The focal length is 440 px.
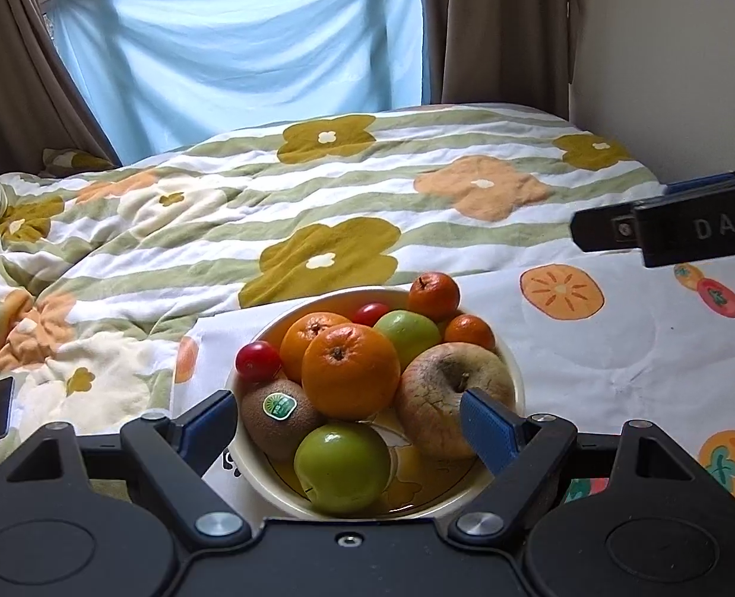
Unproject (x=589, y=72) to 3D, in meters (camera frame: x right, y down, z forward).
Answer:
(0.768, -0.769, 1.233)

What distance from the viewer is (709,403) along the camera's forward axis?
10.97 inches

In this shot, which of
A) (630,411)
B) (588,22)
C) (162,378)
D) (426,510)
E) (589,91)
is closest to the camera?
(426,510)

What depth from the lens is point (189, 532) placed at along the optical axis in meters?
0.056

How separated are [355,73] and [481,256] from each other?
3.502ft

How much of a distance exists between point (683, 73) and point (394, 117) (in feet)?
2.784

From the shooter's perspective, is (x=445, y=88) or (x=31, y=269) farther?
(x=445, y=88)

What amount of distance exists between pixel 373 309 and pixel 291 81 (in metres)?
1.361

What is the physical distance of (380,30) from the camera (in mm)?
1378

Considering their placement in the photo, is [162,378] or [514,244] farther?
[514,244]

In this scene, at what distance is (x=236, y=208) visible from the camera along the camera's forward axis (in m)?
0.947

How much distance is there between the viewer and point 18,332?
0.662 meters

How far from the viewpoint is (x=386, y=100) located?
155.2 centimetres

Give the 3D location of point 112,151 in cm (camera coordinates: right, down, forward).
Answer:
(-94.1, -54.9, 138.2)

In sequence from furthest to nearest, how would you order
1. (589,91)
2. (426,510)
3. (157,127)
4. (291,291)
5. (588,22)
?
(157,127)
(589,91)
(588,22)
(291,291)
(426,510)

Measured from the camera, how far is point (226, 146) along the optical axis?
3.820ft

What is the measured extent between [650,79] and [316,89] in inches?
44.34

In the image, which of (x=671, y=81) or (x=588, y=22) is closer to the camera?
(x=671, y=81)

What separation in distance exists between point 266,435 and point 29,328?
0.721 meters

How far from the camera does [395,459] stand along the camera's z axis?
0.275 metres

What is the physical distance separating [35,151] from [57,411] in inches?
50.44

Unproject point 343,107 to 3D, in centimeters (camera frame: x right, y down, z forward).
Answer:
(-8.4, -70.3, 152.6)

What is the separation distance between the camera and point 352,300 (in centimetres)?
35.7
